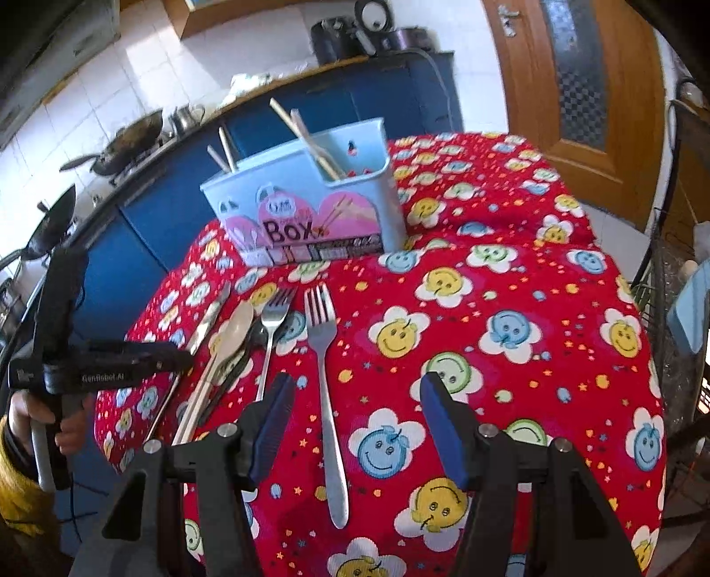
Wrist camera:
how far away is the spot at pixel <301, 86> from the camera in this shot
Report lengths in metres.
0.651 m
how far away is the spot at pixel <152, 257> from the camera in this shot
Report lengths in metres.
0.624 m
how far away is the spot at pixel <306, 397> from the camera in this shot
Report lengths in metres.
0.166 m
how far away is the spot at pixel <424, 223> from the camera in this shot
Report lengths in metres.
0.262 m
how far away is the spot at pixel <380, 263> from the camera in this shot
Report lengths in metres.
0.226 m
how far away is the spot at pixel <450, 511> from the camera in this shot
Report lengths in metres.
0.098 m
